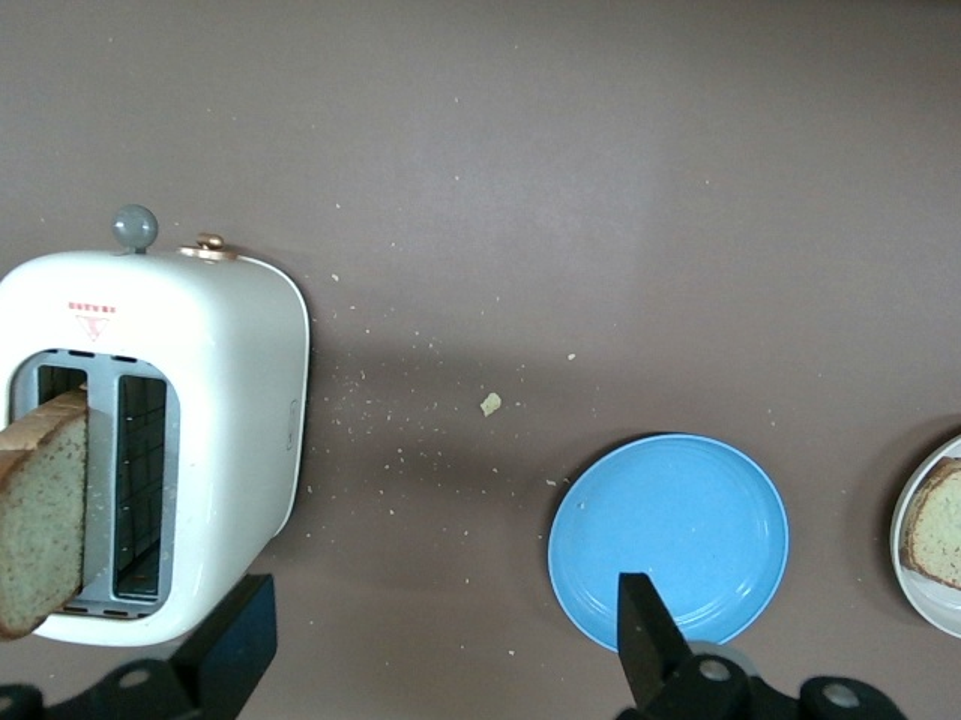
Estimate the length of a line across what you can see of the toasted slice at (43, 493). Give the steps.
Real size ≈ 11.0 cm
Edge pixels: (43, 404), (43, 620)
Size in the image = 620 − 404 = 216 px
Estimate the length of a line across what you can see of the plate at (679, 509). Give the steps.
Real size ≈ 19.8 cm
Edge pixels: (549, 546), (787, 533)
Size in the image = √((787 − 549)² + (546 − 533)²) = 238 px
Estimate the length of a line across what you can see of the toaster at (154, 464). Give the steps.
Real size ≈ 23.9 cm
Edge pixels: (154, 216), (154, 642)
Size in the image = 642 − 216 = 426 px
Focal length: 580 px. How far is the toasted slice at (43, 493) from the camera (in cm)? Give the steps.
Distance = focal length × real size ÷ size in the image = 580 × 11.0 ÷ 216 = 29.5 cm
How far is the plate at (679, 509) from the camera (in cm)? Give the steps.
Distance = focal length × real size ÷ size in the image = 580 × 19.8 ÷ 238 = 48.3 cm
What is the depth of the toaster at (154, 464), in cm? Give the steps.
Distance = focal length × real size ÷ size in the image = 580 × 23.9 ÷ 426 = 32.5 cm
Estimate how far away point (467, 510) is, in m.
0.489
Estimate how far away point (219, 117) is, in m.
0.433
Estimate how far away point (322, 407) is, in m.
0.472
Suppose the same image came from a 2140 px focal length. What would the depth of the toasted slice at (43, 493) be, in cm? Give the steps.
Distance = focal length × real size ÷ size in the image = 2140 × 11.0 ÷ 216 = 109.0 cm
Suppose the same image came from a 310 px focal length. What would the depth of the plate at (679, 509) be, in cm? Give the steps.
Distance = focal length × real size ÷ size in the image = 310 × 19.8 ÷ 238 = 25.8 cm
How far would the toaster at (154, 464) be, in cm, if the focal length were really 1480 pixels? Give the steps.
Distance = focal length × real size ÷ size in the image = 1480 × 23.9 ÷ 426 = 83.0 cm
